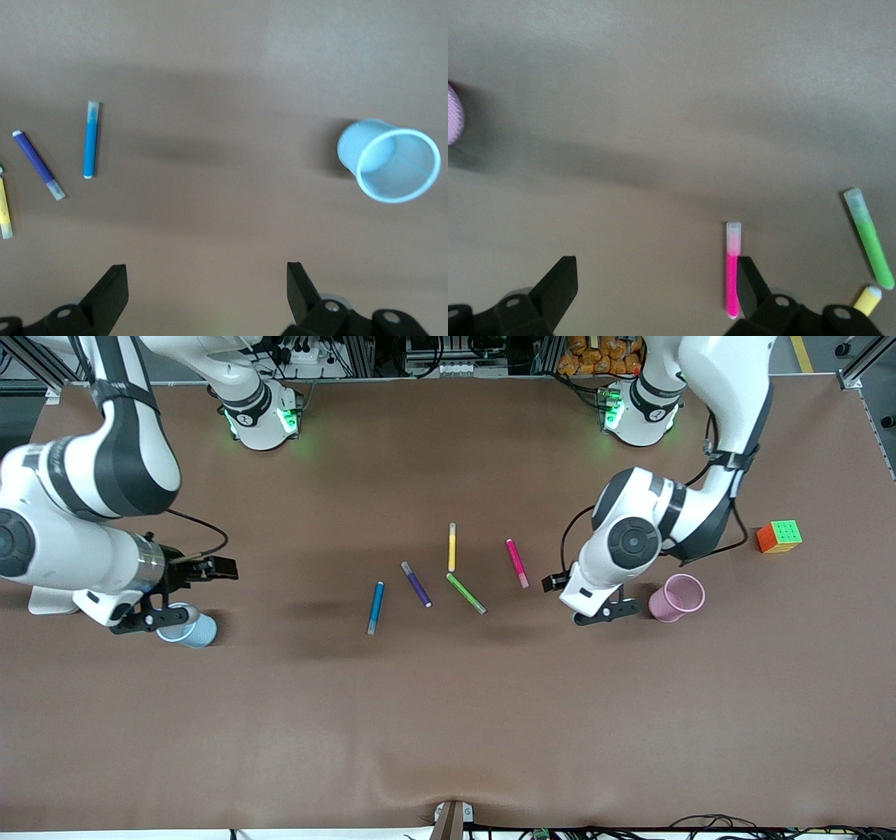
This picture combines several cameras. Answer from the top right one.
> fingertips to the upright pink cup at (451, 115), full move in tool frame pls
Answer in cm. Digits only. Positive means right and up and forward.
(-20.5, 10.7, 10.6)
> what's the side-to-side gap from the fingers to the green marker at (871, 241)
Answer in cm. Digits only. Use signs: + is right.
21.8
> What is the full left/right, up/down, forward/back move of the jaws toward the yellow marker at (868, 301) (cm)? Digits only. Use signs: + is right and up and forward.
(23.4, -10.1, 13.8)
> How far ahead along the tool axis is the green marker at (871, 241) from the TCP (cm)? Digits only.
11.9
